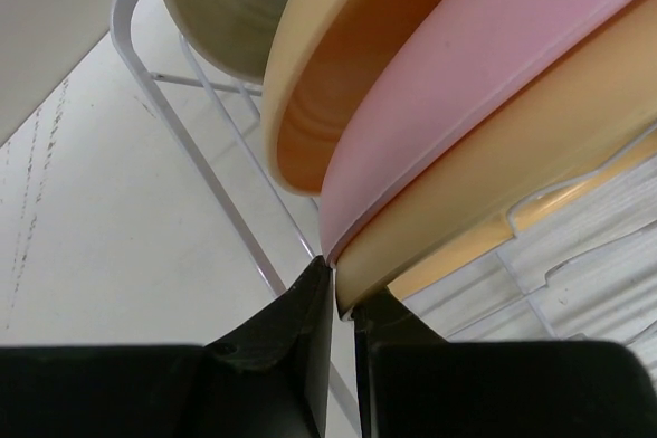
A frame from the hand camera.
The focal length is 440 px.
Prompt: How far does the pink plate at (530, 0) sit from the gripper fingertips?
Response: 10.0 cm

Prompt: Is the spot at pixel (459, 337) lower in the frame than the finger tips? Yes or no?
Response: yes

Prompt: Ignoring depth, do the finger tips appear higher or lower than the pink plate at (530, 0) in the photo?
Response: lower

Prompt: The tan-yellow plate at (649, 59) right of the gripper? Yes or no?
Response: yes

